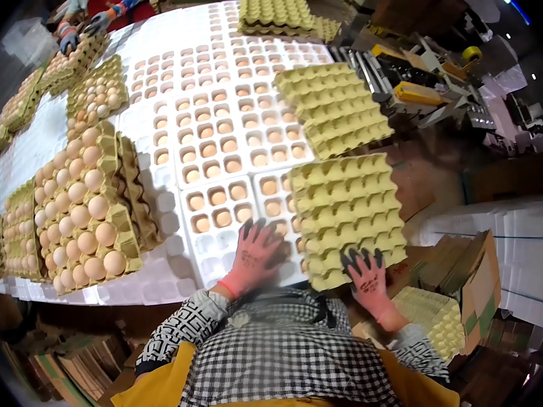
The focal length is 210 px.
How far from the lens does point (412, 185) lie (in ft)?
5.214

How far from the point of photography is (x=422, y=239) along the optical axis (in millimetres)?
1446

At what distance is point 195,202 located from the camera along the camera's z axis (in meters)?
0.510

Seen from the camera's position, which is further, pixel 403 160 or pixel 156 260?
pixel 403 160

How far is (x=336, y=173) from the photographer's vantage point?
479 mm

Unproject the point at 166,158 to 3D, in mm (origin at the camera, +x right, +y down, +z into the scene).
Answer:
(-279, -123, 498)

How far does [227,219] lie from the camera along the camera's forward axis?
521mm

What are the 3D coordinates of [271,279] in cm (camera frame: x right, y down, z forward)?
(0.0, 17.8, 46.5)

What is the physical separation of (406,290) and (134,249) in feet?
3.188

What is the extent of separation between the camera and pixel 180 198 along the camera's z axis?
1.607 feet

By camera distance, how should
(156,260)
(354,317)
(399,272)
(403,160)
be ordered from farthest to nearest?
(403,160)
(399,272)
(354,317)
(156,260)

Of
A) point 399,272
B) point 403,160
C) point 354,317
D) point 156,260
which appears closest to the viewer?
point 156,260

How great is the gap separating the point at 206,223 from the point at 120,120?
432mm

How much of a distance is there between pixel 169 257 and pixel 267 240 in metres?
0.253

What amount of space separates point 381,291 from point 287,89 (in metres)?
0.571

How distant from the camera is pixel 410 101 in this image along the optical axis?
34.94 inches

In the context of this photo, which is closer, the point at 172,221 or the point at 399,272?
the point at 172,221

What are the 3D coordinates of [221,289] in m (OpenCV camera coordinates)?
(-0.106, 0.180, 0.400)

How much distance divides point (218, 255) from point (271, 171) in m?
0.248

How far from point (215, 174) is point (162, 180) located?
0.168 m

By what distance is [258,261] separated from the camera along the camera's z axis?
42.4 cm

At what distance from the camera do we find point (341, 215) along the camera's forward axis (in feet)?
1.600
